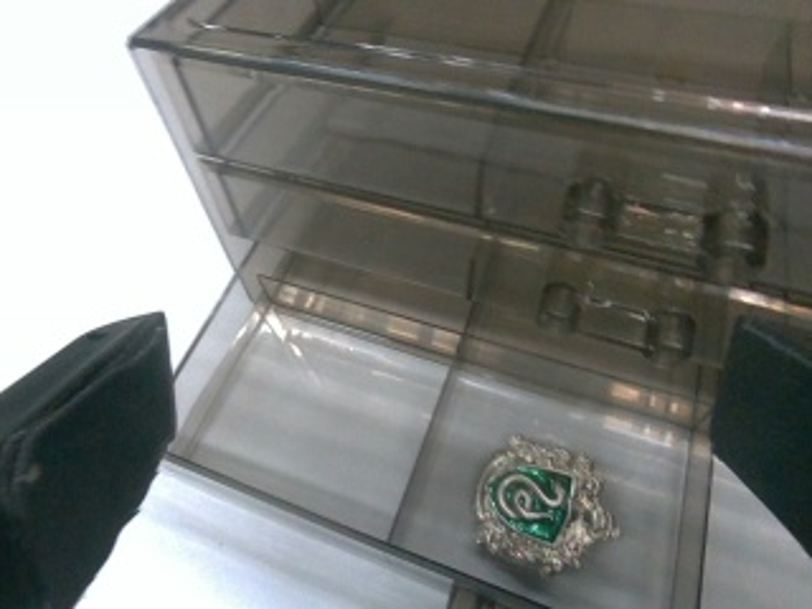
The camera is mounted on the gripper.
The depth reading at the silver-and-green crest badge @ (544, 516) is 15.2 cm.
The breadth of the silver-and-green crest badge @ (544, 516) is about 4.0 cm.
